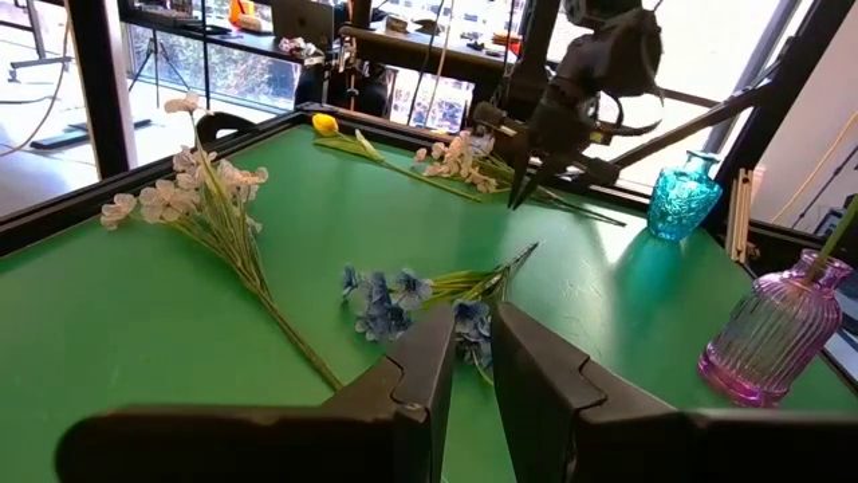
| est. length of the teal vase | 5.4 inches |
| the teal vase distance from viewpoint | 24.9 inches |
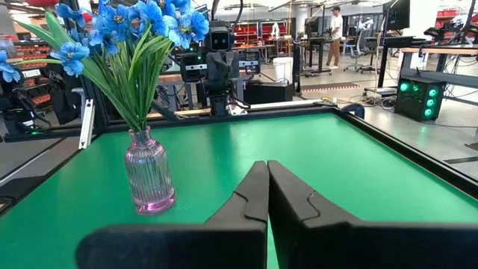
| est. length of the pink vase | 4.9 inches |
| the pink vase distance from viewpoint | 13.7 inches |
